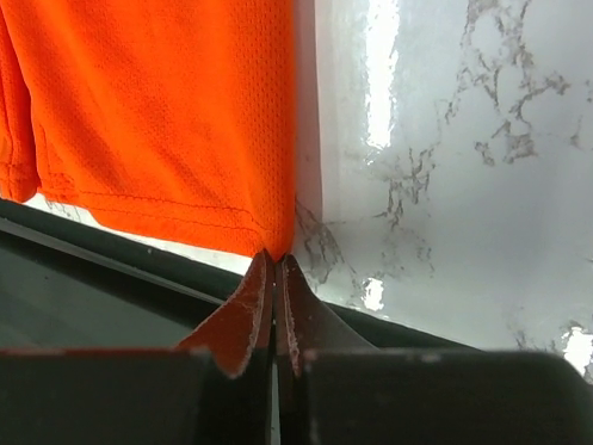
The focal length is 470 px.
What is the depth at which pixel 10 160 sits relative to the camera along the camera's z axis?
19.1 cm

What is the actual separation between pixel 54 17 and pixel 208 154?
0.070 m

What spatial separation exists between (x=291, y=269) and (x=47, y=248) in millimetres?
178

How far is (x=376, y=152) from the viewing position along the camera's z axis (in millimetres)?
122

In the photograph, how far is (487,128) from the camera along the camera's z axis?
106mm

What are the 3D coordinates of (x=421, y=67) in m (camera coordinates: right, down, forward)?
(0.029, -0.036, 0.106)

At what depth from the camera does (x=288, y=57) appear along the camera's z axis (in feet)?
0.387

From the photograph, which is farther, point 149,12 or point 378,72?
point 149,12

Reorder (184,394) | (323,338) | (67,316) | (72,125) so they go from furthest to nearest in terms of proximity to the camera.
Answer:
1. (67,316)
2. (72,125)
3. (323,338)
4. (184,394)

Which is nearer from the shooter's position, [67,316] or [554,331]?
[554,331]

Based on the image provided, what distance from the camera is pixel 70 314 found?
0.826 feet

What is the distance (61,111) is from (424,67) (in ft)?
0.423

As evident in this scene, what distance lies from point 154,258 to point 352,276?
93mm

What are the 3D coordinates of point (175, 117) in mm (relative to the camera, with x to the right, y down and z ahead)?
(-38, -33, 144)

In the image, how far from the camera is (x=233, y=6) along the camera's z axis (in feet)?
0.374

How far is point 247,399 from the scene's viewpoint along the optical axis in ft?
0.158

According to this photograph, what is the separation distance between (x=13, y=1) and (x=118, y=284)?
0.416 feet

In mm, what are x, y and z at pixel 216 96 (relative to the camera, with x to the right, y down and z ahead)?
(-23, -37, 133)

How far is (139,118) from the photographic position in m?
0.150

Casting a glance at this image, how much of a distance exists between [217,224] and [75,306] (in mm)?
135

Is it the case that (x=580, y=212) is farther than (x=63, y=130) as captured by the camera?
No

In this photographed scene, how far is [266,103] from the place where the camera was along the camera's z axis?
0.123 metres

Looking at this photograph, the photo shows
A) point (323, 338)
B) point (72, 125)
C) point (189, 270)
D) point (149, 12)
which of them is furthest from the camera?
point (189, 270)
